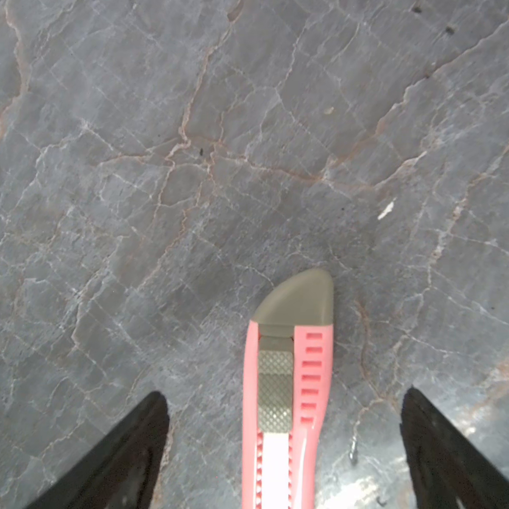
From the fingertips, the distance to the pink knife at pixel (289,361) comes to 2 cm.
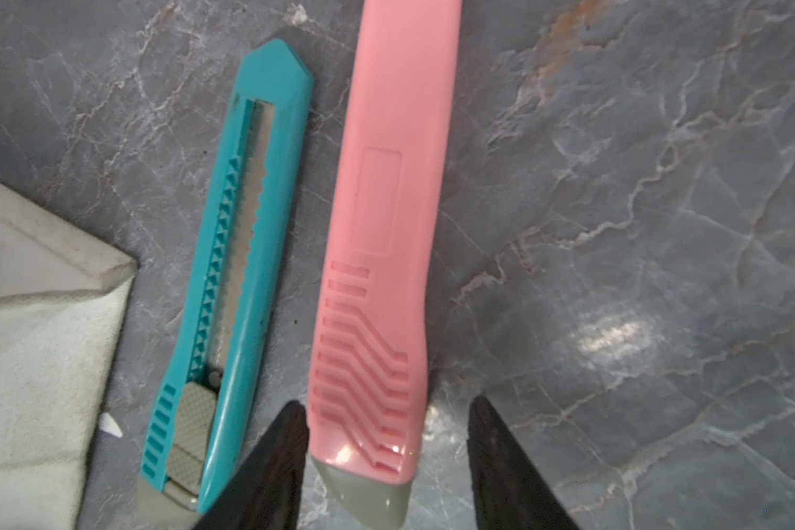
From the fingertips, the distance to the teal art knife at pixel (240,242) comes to 7 cm.
